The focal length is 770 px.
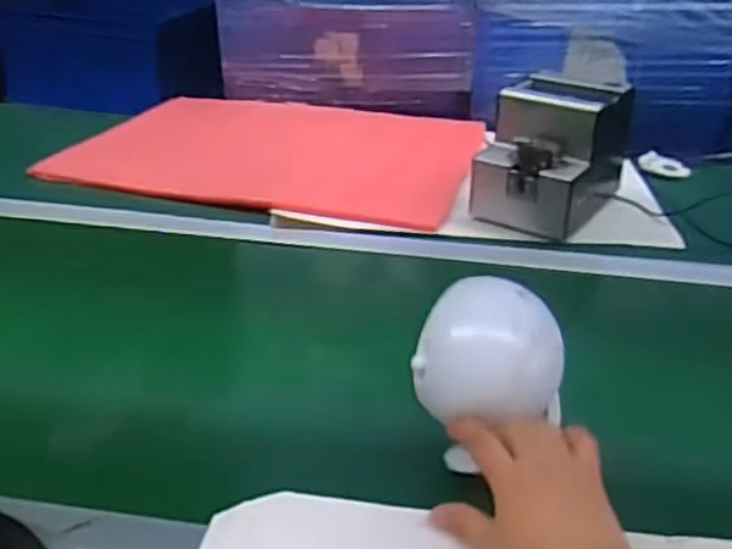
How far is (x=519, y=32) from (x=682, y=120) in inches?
12.29

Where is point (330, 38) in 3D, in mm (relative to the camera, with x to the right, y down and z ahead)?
(-58, -383, 1251)

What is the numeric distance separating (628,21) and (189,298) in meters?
0.793

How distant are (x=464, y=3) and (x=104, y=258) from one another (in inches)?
26.26

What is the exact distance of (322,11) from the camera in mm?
1230

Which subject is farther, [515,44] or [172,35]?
[172,35]

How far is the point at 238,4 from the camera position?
1239mm

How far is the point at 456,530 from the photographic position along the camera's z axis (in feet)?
1.599

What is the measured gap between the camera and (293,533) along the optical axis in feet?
1.623

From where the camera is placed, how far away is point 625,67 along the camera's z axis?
121.6 cm

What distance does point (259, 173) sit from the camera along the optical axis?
1094 mm

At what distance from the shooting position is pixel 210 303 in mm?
1193

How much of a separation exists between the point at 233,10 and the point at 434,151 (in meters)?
0.419

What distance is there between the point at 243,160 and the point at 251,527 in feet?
2.324

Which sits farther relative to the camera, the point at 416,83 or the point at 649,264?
the point at 416,83

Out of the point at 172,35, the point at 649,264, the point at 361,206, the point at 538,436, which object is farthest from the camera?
the point at 172,35

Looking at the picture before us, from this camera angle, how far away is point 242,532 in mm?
495

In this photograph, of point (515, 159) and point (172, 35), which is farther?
point (172, 35)

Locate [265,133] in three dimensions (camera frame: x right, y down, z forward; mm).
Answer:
(-152, -213, 1169)

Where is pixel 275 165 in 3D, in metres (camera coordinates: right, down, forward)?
(-0.130, -0.157, 1.110)

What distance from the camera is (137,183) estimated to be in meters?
1.054

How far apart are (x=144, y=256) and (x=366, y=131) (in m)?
0.377

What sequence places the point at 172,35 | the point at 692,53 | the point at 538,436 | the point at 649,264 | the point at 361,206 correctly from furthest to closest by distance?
the point at 172,35 > the point at 692,53 > the point at 361,206 > the point at 649,264 > the point at 538,436
